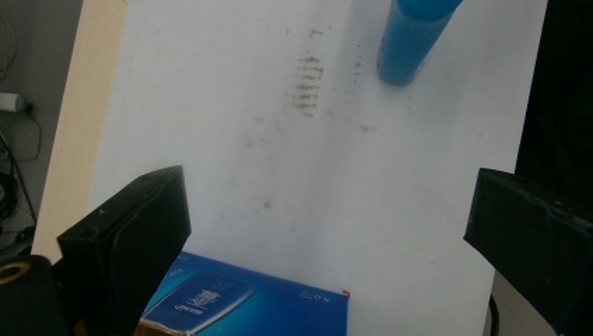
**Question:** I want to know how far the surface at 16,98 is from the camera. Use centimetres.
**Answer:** Depth: 118.9 cm.

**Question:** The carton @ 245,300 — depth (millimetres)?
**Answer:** I'd estimate 276 mm.

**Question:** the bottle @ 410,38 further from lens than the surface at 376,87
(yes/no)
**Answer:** no

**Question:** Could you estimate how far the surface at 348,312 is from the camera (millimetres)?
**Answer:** The surface at 348,312 sits about 336 mm away.

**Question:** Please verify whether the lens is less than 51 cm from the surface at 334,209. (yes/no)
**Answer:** yes

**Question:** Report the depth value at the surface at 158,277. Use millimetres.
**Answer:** 77 mm or so.

